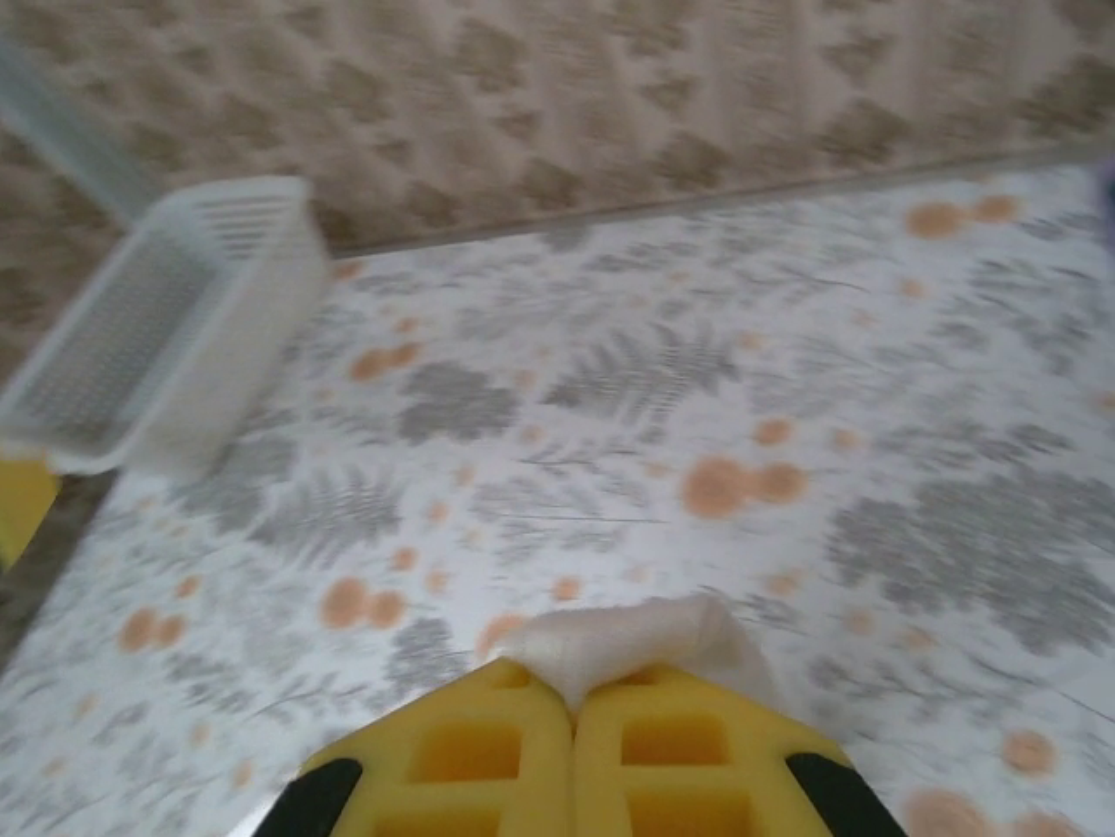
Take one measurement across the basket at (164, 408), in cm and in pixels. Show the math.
Physical size ≈ 34.4 cm
Opposite edges: (73, 472), (300, 180)
Apparent size = √((300 - 73)² + (472 - 180)²) = 370 px
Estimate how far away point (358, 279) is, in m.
0.743
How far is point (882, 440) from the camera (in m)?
0.429
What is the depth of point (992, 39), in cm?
46.4
